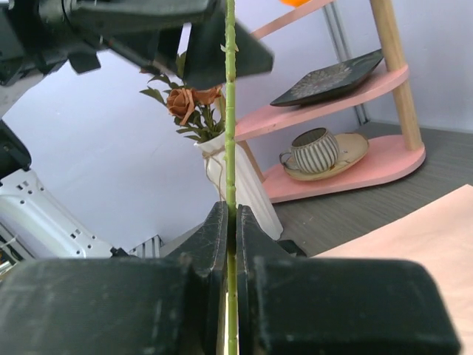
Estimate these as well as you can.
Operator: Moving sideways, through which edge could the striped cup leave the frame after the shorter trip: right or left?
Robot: Right
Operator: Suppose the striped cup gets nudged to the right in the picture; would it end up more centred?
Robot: No
